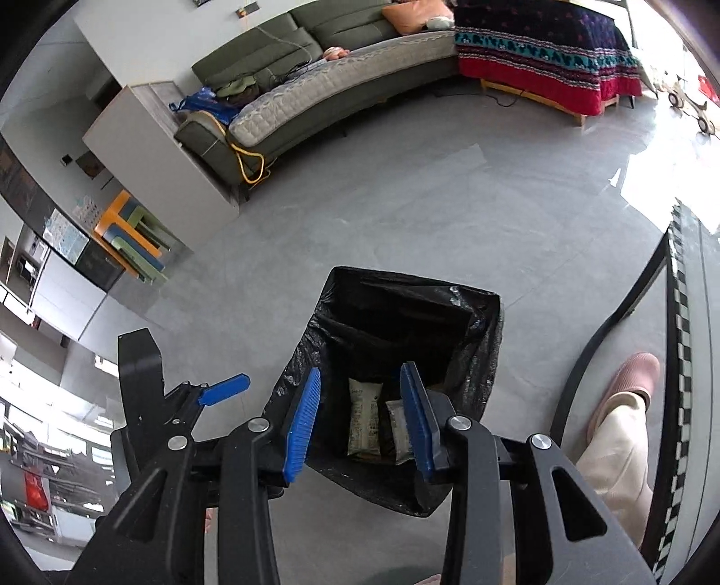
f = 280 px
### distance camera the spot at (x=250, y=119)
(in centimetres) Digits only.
101.6

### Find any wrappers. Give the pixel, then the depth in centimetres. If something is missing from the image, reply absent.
(x=362, y=416), 54.8 cm

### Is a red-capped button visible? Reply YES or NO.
NO

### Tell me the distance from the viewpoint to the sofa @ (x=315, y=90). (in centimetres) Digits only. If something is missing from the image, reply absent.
102.8

